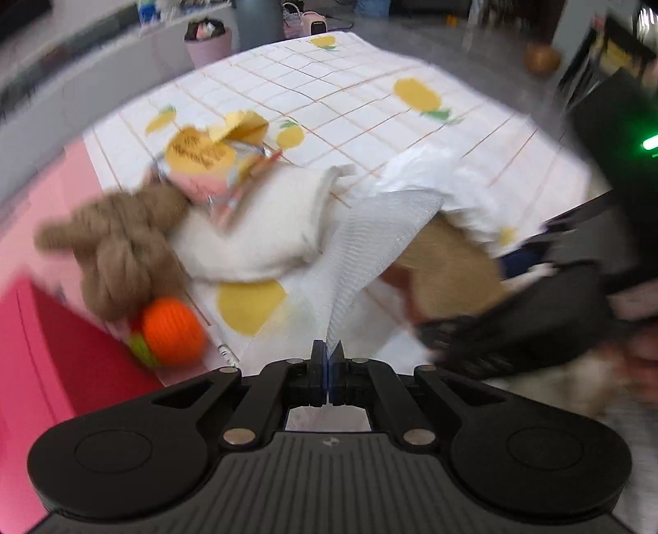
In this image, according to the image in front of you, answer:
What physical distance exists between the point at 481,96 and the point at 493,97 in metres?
1.179

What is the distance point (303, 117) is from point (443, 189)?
18.4 centimetres

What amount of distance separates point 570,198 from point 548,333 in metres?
0.298

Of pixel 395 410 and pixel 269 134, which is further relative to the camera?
pixel 269 134

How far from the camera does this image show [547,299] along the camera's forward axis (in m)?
0.100

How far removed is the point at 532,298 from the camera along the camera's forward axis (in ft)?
0.351

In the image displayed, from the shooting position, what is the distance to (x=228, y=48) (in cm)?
100.4

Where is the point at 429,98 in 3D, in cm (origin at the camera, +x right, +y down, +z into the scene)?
(12.9, -22.9, 34.0)

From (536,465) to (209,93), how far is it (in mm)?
444

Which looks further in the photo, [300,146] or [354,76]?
[354,76]

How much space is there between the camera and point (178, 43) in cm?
104.9

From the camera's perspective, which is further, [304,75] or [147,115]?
[304,75]

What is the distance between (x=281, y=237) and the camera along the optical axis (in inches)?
8.53

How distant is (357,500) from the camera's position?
0.044 metres

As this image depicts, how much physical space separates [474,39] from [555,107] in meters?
1.101

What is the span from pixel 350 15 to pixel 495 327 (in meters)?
2.668

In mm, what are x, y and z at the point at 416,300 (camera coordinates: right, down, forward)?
(52, 15, 183)

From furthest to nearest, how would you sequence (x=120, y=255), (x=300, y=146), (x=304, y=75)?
(x=304, y=75), (x=300, y=146), (x=120, y=255)

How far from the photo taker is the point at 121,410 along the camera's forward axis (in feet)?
0.190

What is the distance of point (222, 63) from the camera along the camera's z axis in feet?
1.237

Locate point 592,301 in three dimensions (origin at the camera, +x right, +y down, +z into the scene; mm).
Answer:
(97, 10, 84)

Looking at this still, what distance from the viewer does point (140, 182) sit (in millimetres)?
248

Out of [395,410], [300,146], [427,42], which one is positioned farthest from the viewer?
[427,42]
